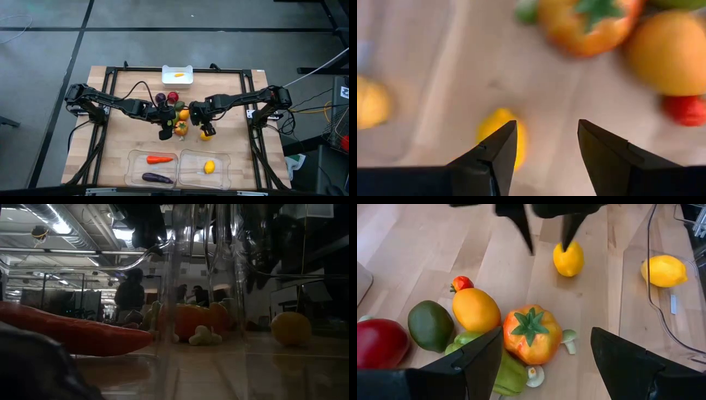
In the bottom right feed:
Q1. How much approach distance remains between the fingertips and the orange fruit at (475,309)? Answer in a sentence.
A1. Along where the gripper points, the separation between its tips and the orange fruit at (475,309) is 4.6 in.

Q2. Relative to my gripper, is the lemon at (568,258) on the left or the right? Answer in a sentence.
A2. To line up with the lemon at (568,258), the gripper must shift right.

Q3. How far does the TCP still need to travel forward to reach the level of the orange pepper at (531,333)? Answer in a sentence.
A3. The remaining forward travel before the fingers are even with the orange pepper at (531,333) is 3.6 in.

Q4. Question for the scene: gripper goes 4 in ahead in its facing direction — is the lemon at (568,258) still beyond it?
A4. yes

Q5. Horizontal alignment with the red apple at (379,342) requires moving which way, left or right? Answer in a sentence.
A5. Measured against the claw, the red apple at (379,342) lies left.

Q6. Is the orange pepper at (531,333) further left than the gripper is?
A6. yes

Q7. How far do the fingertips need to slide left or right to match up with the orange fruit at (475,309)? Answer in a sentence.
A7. Laterally, the orange fruit at (475,309) lies away from the gripper tips by 3.4 in to the left.

